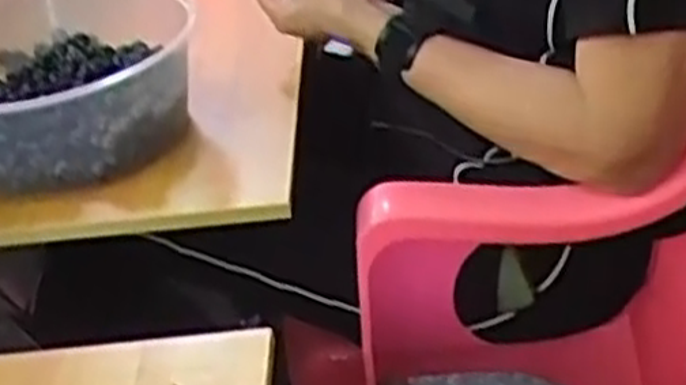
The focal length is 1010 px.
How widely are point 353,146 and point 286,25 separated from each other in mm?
151

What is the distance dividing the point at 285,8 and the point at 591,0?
26.0 centimetres

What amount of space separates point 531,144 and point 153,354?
1.053ft

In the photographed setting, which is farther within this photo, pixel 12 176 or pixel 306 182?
pixel 306 182

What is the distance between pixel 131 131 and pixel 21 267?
0.260 meters

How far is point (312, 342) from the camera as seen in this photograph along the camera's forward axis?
91.7 centimetres

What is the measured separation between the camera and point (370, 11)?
0.842 meters

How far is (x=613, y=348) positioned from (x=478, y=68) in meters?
0.325

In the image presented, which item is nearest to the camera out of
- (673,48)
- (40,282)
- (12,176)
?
(673,48)

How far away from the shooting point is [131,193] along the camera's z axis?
75.8 cm

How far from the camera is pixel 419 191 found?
0.779m

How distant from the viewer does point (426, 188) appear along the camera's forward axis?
78.1 cm

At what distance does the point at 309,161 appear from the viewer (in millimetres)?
1015

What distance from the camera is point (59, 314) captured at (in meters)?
0.962

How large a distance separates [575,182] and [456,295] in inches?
5.60

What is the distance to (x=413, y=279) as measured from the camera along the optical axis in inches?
31.31

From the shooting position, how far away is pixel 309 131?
0.997m

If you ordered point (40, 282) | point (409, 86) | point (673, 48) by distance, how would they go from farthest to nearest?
1. point (40, 282)
2. point (409, 86)
3. point (673, 48)

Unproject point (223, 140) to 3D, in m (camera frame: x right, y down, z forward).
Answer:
(-0.097, -0.042, 0.833)

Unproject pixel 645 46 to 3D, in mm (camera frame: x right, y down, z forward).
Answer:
(209, -101, 687)

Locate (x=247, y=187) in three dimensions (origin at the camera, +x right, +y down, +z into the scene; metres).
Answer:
(-0.075, -0.004, 0.803)

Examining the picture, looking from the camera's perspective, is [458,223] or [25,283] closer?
[458,223]
